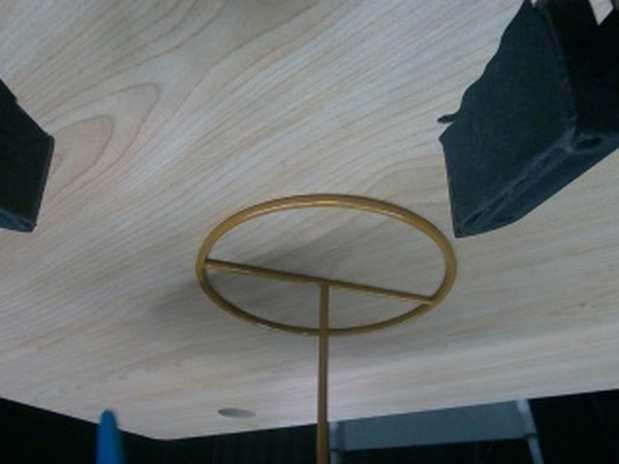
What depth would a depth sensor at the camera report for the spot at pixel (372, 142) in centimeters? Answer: 18.1 cm
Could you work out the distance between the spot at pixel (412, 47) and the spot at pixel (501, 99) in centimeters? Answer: 8.5 cm
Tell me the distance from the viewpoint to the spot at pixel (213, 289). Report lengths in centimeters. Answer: 28.4 cm
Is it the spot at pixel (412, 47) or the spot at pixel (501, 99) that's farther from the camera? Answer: the spot at pixel (412, 47)
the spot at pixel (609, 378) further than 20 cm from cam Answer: yes
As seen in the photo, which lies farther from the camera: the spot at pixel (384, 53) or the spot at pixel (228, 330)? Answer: the spot at pixel (228, 330)
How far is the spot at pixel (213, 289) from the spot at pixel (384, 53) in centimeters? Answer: 19.2 cm
